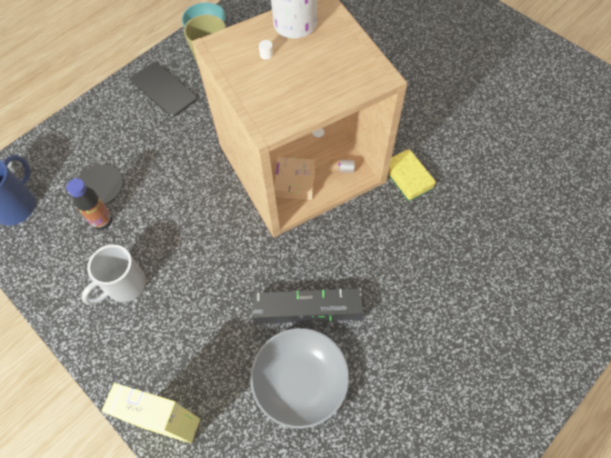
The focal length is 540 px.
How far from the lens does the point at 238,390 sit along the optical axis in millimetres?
915

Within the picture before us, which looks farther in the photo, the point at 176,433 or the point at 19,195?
the point at 19,195

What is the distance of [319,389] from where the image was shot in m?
0.91

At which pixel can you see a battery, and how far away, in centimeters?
(341, 165), 107.0 centimeters

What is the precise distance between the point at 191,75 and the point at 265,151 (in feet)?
1.77

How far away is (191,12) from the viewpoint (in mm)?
1290

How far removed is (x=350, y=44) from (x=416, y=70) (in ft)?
1.33

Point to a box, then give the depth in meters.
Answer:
[152, 413], 0.731 meters

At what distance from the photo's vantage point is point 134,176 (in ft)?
3.66

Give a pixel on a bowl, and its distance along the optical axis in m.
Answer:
(299, 378), 0.918 m

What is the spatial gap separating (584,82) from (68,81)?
1.95m

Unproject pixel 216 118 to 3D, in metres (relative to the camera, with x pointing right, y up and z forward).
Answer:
(-0.168, 0.209, 1.019)

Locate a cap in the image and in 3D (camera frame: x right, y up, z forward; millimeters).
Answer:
(265, 49), at (-62, 282, 845)

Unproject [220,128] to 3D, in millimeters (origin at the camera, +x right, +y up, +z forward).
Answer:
(-163, 193, 1034)

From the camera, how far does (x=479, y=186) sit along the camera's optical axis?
3.565 feet

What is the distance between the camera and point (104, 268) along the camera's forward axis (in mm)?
981

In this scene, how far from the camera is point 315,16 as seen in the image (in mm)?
863

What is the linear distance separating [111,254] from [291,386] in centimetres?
39.7

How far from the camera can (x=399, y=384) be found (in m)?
0.91

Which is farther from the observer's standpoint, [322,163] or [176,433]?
[322,163]

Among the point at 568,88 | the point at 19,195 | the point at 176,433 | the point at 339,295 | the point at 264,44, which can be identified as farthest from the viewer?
the point at 568,88
